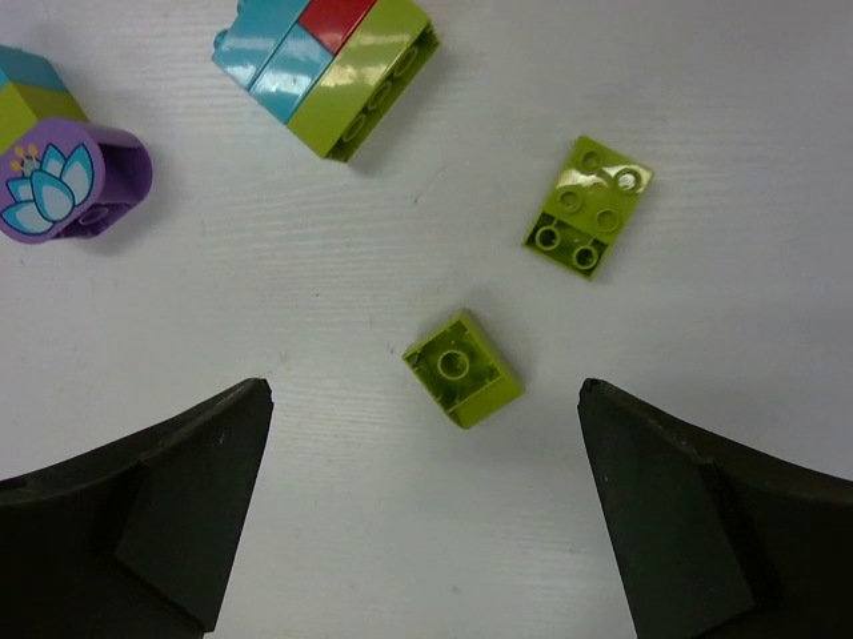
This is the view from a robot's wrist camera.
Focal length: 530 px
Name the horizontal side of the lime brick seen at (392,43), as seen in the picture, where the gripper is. Right
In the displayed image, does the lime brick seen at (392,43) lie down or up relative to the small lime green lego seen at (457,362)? Up
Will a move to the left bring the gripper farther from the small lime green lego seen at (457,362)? Yep
